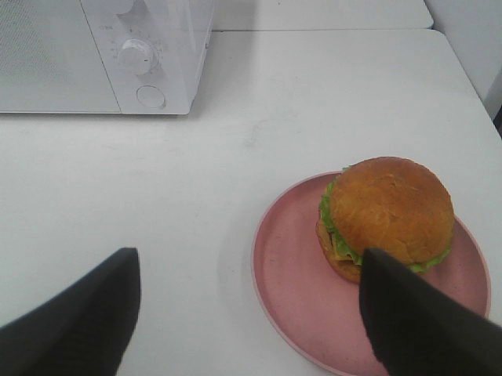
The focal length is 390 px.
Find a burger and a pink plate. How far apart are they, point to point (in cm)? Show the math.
Burger: at (388, 215), depth ≈ 30.4 cm
Pink plate: at (290, 267), depth ≈ 37.6 cm
Offset in the image plane ≈ 9.0 cm
Depth offset = 37.6 − 30.4 = 7.2 cm
Total distance = √(offset in the image plane² + depth offset²) = √(9.0² + 7.2²) = 11.5 cm
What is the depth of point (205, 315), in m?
0.360
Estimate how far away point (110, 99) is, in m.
0.517
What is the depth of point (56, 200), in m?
0.456
